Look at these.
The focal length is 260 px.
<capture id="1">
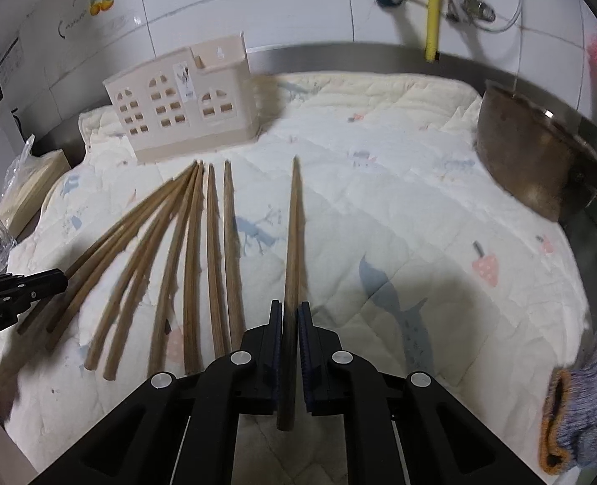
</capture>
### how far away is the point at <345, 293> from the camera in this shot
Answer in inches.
5.7 in

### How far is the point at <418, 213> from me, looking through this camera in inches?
7.3 in

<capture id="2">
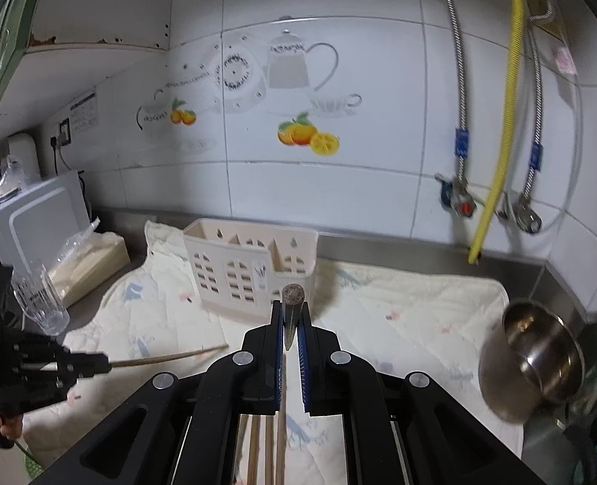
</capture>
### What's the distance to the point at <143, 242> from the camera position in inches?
21.5 in

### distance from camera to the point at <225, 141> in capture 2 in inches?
16.3 in

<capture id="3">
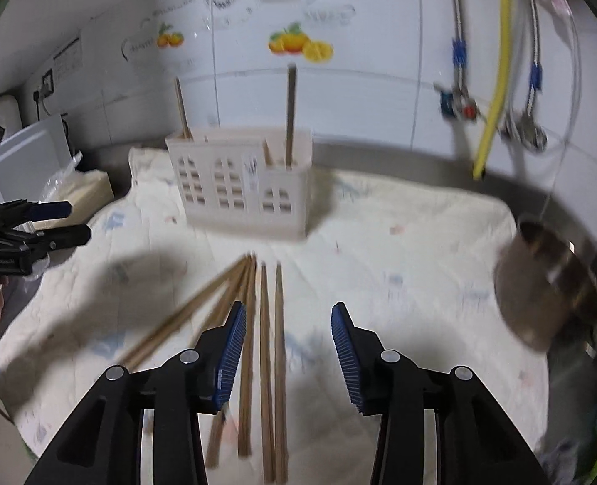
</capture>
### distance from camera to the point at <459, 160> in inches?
13.3 in

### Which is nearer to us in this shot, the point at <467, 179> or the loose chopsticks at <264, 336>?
the loose chopsticks at <264, 336>

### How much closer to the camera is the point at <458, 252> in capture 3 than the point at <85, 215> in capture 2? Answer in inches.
6.4 in

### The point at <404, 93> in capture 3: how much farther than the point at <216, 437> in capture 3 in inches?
6.5 in

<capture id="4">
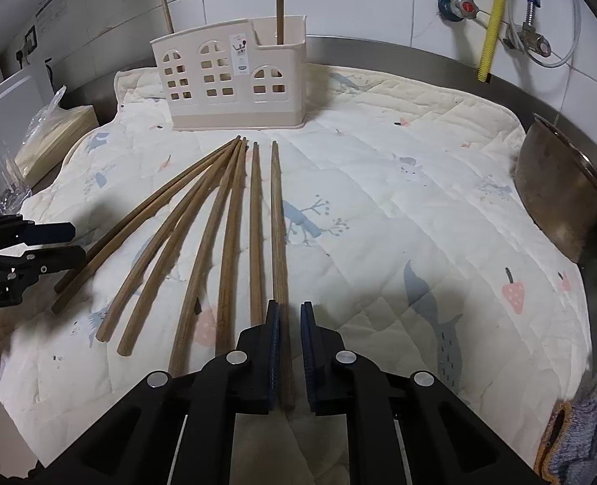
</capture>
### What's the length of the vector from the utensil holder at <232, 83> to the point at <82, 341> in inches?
11.5 in

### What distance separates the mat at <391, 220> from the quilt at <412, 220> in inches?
0.7 in

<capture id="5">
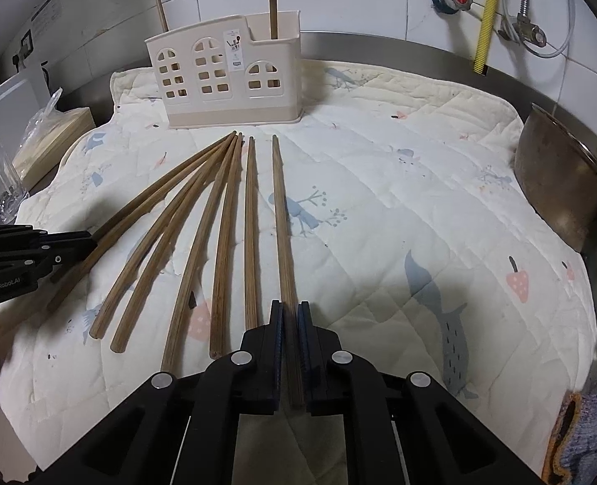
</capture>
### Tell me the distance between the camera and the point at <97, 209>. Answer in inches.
7.7 in

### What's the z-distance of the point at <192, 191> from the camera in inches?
7.6 in

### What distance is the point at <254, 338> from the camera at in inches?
3.6 in

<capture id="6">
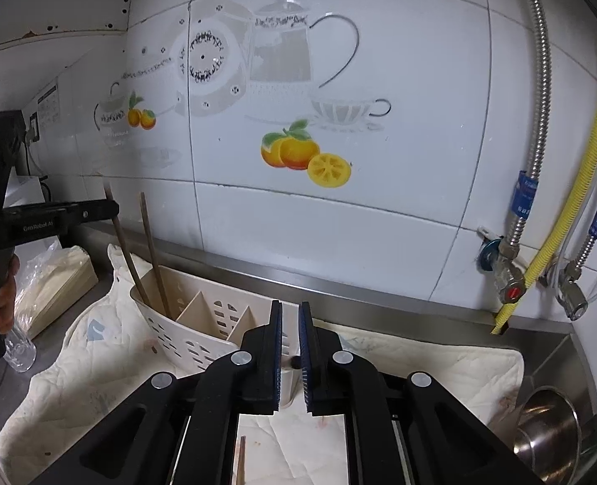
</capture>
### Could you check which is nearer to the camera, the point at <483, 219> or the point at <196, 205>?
the point at <483, 219>

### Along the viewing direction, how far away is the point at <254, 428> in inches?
9.7 in

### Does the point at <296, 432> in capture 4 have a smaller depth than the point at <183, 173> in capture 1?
yes

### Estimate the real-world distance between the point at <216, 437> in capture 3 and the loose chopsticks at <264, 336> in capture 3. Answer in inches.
4.2 in

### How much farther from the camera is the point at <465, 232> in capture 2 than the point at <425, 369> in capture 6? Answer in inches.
2.9 in

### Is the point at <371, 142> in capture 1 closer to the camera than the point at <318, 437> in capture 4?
no

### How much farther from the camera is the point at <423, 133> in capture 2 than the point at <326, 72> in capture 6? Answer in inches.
4.7 in

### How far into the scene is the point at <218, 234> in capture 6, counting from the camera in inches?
13.6 in

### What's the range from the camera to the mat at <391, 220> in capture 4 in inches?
7.2 in

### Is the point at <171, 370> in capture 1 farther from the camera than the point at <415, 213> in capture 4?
no

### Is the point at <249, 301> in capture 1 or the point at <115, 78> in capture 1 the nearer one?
the point at <249, 301> in capture 1

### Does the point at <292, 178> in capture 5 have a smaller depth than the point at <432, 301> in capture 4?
no

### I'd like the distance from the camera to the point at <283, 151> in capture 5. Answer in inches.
9.3 in

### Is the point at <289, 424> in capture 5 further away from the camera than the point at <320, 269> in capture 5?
no

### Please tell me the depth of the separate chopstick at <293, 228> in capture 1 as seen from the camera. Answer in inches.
7.1 in

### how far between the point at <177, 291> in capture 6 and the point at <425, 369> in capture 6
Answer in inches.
13.8 in

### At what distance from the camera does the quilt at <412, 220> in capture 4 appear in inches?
7.2 in

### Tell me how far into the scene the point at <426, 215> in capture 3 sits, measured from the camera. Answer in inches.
14.5 in

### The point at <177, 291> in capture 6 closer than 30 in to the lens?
yes

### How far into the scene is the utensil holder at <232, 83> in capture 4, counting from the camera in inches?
9.7 in

